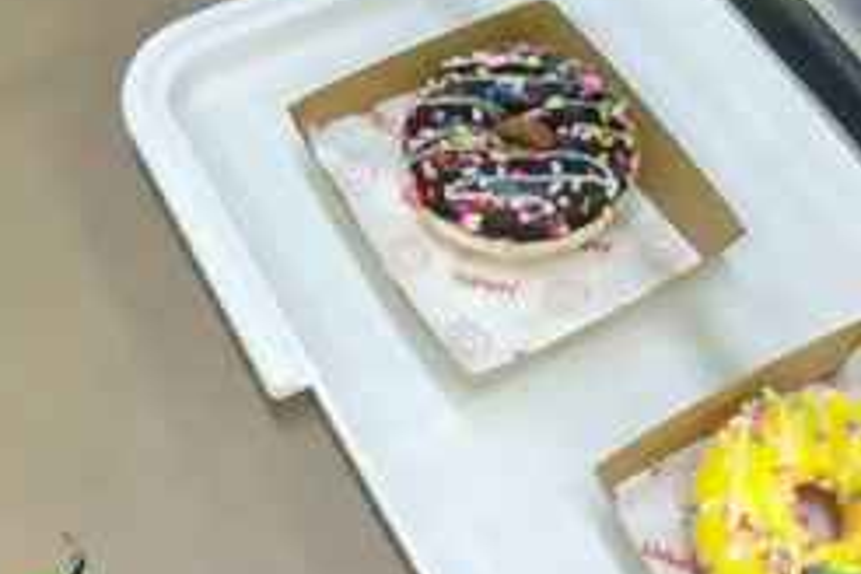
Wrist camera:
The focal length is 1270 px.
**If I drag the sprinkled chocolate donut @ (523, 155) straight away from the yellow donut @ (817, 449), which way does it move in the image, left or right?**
left

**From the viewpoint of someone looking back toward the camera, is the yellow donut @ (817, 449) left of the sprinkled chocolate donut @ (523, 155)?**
yes

